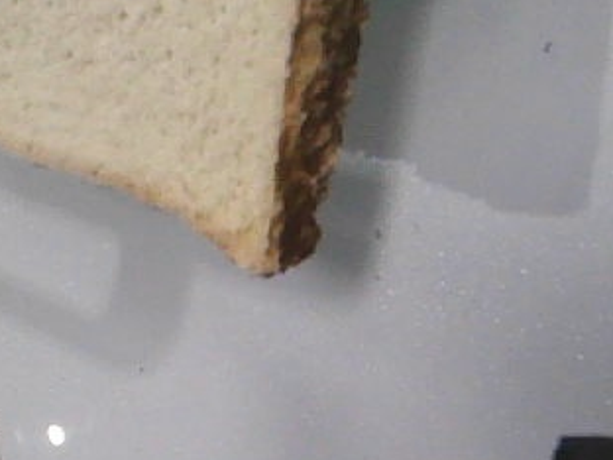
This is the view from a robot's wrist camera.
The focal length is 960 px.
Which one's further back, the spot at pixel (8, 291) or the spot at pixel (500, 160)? spot at pixel (8, 291)
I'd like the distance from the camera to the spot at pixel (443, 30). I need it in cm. 18.7
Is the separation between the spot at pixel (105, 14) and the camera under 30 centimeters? yes
